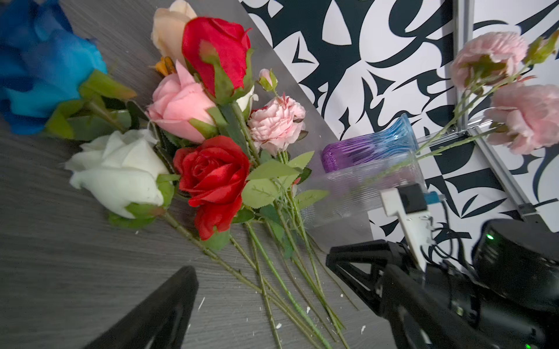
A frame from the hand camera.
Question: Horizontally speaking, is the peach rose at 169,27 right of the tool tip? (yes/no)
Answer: no

